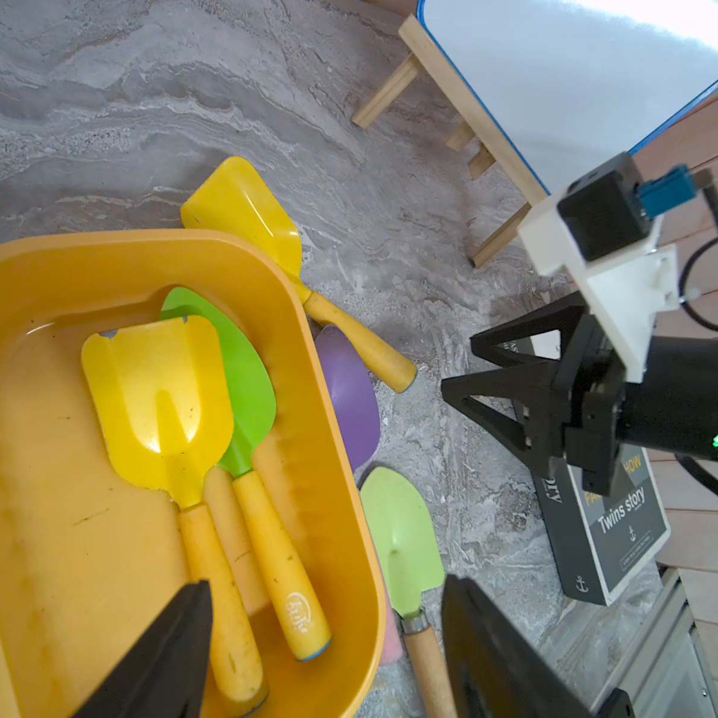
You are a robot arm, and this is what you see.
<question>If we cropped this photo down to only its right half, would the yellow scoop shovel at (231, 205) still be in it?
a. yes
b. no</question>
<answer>b</answer>
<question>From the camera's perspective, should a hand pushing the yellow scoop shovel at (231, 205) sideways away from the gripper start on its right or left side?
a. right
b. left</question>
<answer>a</answer>
